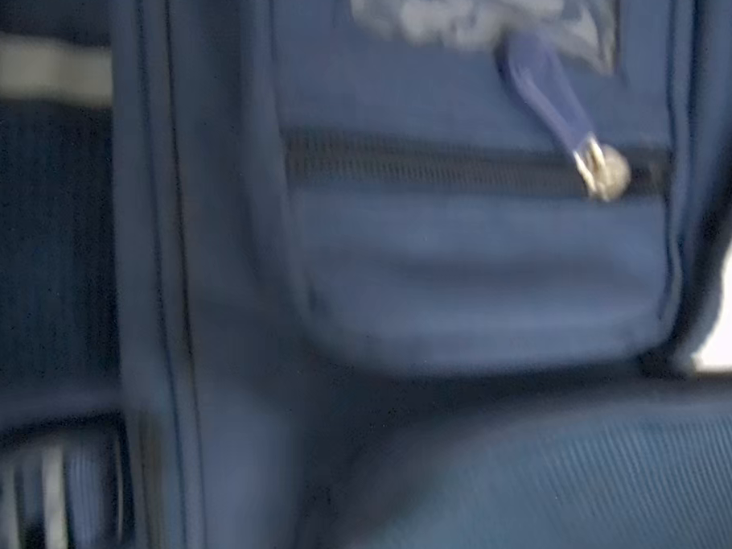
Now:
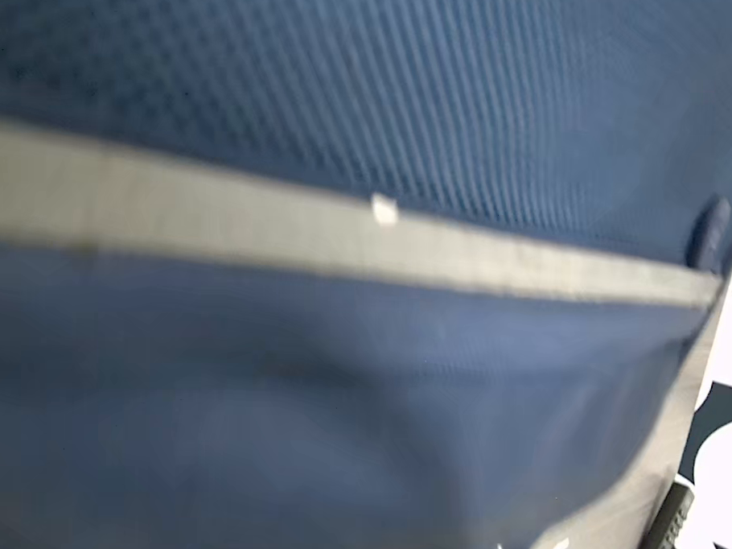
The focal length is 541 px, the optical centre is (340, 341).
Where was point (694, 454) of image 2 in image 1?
out of view
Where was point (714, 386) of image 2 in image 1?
out of view
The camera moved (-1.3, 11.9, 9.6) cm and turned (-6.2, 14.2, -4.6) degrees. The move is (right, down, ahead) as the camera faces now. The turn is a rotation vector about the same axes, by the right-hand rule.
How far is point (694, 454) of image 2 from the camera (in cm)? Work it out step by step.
Match in image 1: out of view, so can't triangulate
Estimated depth ≈ 63.5 cm
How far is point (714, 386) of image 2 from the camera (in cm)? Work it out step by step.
Match in image 1: out of view, so can't triangulate
Estimated depth ≈ 62.2 cm
